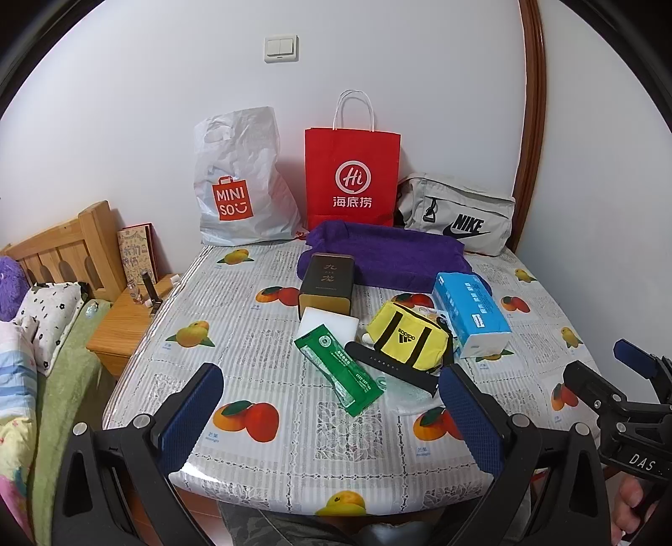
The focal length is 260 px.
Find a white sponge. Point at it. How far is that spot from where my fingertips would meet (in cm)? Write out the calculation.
Where the fingertips would meet: at (331, 358), depth ≈ 13.1 cm
White sponge: at (332, 321), depth ≈ 36.0 cm
Forward = object depth − fingertip depth = 36.0 − 13.1 = 22.9 cm
Right of the fingertips ≈ 0.1 cm
Down from the fingertips ≈ 0.8 cm
Total distance = √(forward² + right² + down²) = √(22.9² + 0.1² + 0.8²) = 22.9 cm
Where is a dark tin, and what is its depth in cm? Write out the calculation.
Pixel: (328, 284)
Opposite edges: (301, 285), (353, 288)
Apparent size = √((353 − 301)² + (288 − 285)²) = 52 px
True size ≈ 7.8 cm
Distance from the camera = focal length × true size / apparent size = 260 × 7.8 / 52 = 39.0 cm
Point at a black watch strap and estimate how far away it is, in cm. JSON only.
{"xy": [391, 370], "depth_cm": 31.3}
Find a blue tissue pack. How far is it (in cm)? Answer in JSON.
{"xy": [473, 313], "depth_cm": 35.3}
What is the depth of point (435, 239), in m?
0.62
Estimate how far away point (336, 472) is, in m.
0.23
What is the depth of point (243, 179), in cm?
48.0
